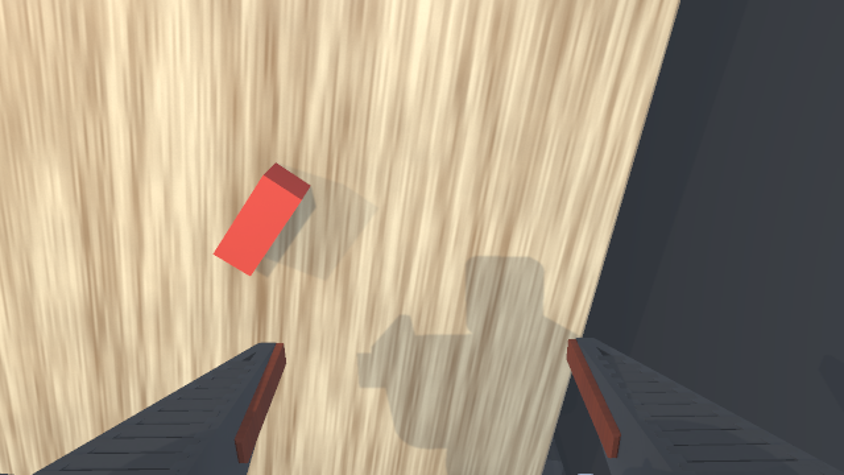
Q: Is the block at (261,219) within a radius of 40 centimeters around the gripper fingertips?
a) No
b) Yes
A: b
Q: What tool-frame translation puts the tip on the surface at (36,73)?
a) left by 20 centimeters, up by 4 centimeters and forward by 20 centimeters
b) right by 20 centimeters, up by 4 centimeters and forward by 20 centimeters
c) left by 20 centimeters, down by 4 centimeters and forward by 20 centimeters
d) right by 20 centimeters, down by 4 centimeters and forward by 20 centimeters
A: a
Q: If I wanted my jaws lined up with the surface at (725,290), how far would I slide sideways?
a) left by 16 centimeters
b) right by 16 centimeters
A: b
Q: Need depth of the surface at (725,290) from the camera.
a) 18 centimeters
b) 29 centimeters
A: b
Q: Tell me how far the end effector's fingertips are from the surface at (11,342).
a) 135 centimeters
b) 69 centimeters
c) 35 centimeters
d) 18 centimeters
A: c
